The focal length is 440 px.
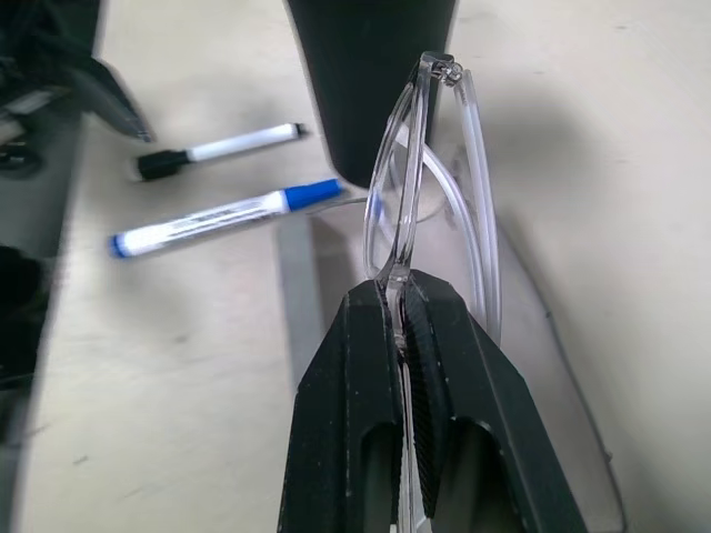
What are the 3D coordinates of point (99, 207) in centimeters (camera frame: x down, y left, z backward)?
(-3.6, 16.0, -27.1)

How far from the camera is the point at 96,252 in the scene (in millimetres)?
252

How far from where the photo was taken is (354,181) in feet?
0.84

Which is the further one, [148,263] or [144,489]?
[148,263]

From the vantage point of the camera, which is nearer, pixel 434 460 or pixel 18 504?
pixel 434 460

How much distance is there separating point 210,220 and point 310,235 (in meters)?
0.06

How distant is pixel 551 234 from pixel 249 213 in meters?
0.16

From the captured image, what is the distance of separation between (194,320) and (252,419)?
61mm

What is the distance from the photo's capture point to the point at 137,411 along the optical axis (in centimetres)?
20.0

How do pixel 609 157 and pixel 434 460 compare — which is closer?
pixel 434 460

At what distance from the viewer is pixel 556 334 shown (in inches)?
7.79

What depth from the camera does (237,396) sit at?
199mm

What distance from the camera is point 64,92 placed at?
201mm

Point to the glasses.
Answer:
[412, 167]

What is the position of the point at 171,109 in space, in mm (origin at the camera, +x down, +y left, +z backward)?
(-112, 133, -314)

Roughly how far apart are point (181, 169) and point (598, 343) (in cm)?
25.4

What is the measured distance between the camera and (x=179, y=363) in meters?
0.21

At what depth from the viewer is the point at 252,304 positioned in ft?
0.73
